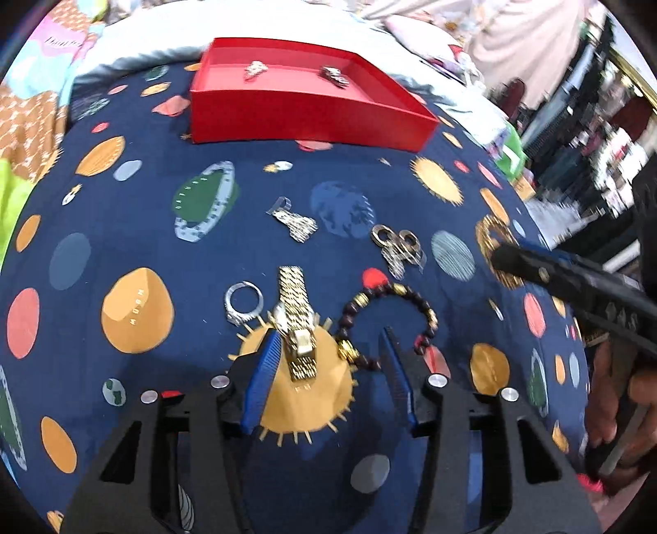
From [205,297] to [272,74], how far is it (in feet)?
1.07

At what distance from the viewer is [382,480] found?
9.7 centimetres

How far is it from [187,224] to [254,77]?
25.7 cm

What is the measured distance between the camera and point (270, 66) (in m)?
0.29

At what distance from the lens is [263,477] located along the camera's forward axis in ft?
0.28

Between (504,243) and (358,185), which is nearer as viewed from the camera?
(504,243)

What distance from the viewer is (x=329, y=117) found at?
0.612ft

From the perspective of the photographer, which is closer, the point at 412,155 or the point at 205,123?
the point at 205,123

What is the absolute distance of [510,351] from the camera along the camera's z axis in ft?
0.55

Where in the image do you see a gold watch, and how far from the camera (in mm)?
(297,316), 129 mm

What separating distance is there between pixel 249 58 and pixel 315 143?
0.780 ft

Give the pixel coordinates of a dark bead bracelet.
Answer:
(390, 312)

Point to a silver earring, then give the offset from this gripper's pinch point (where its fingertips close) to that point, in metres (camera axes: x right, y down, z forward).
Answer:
[296, 224], offset (-0.021, -0.062, 0.030)

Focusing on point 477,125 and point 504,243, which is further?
point 477,125

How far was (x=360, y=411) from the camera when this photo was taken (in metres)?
0.12

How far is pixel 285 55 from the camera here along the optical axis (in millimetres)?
284

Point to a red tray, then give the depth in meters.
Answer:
(304,119), 0.183 meters

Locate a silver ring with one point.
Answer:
[243, 304]

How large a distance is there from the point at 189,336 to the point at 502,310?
0.24m

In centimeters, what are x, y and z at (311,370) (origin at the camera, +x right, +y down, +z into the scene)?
(-0.9, 5.1, 11.8)

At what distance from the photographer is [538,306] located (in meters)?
0.21

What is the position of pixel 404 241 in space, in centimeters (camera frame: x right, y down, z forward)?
(5.7, -1.9, 18.4)
